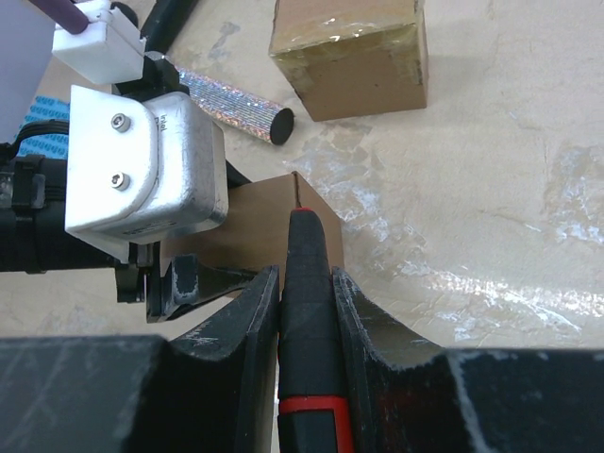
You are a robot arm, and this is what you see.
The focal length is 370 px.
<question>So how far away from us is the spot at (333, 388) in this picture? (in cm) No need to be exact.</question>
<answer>approximately 9 centimetres</answer>
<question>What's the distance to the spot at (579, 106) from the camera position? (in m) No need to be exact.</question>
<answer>approximately 0.29 metres</answer>
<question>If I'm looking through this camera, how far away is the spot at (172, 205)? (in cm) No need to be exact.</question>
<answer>approximately 11 centimetres</answer>
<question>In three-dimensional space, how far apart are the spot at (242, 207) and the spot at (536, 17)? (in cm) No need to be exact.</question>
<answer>approximately 31 centimetres</answer>
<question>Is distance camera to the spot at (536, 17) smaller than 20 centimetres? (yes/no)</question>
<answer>no</answer>
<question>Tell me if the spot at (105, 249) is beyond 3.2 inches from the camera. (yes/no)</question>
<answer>yes</answer>
